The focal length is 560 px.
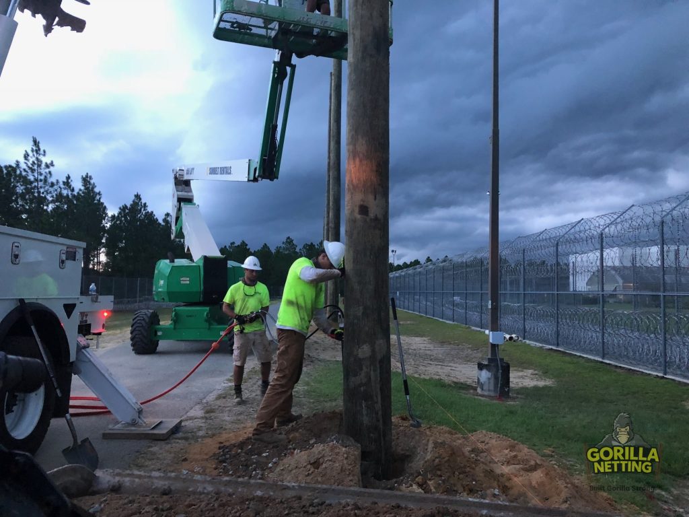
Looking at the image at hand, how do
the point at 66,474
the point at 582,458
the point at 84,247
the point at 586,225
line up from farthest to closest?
the point at 586,225 > the point at 84,247 > the point at 582,458 > the point at 66,474

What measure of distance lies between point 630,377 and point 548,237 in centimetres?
534

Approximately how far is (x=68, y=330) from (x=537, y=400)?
21.4 ft

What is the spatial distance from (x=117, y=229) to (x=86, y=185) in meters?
4.52

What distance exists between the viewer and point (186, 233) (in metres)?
14.1

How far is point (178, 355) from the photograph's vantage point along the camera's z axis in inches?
543

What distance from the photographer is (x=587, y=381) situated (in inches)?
406

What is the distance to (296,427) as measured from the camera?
5.37m

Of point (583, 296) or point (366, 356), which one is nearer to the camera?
point (366, 356)

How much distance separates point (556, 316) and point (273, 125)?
9040 millimetres

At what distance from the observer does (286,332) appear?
590 cm

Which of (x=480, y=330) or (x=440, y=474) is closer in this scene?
(x=440, y=474)

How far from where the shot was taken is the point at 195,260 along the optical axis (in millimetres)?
13570

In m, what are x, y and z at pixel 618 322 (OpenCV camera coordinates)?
(5.93, 1.38, 12.15)

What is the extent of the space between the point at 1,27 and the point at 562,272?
13603 millimetres

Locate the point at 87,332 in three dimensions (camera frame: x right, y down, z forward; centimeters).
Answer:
(-307, 88, 671)

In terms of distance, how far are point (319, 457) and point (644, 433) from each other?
4066mm

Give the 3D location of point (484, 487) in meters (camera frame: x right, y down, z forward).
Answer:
(1.07, 1.76, 4.31)

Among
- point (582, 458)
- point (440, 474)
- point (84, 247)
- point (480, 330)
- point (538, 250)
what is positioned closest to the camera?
point (440, 474)

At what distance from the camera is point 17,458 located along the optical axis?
5.77 ft

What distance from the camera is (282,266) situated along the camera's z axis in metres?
73.4

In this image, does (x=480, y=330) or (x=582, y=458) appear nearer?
(x=582, y=458)

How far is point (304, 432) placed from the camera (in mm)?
5191
